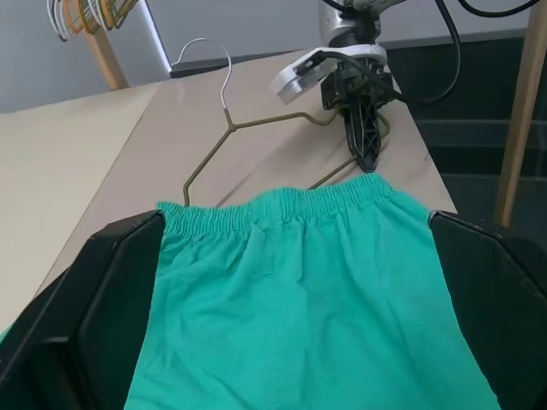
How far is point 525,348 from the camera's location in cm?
7.1

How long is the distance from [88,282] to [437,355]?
0.720 feet

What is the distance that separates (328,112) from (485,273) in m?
0.440

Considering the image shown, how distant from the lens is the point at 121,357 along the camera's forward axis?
73 mm

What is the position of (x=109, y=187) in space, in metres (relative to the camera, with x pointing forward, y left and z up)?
(0.475, 0.197, 0.021)

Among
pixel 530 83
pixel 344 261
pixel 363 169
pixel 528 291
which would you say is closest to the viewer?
pixel 528 291

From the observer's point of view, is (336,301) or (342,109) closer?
(336,301)

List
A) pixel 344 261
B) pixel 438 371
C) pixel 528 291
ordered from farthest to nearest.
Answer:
1. pixel 344 261
2. pixel 438 371
3. pixel 528 291

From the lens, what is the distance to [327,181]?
0.399m

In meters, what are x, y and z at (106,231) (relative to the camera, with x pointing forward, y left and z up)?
(0.083, 0.035, -0.006)

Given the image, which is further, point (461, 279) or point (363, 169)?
point (363, 169)

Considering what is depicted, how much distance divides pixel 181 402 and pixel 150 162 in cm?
32.9

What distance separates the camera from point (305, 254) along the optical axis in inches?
12.09

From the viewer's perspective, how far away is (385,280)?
10.81 inches

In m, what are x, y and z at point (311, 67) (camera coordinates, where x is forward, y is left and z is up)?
(0.376, -0.035, 0.128)

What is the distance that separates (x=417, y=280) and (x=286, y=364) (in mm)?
102

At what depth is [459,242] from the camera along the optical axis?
0.304 feet

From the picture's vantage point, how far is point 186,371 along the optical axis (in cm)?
25.7

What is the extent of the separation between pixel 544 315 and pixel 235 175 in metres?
0.386

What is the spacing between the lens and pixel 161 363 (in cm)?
26.5

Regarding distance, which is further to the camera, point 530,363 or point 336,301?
point 336,301

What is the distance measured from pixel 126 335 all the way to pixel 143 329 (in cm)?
1.0

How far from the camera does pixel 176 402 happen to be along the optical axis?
9.62 inches
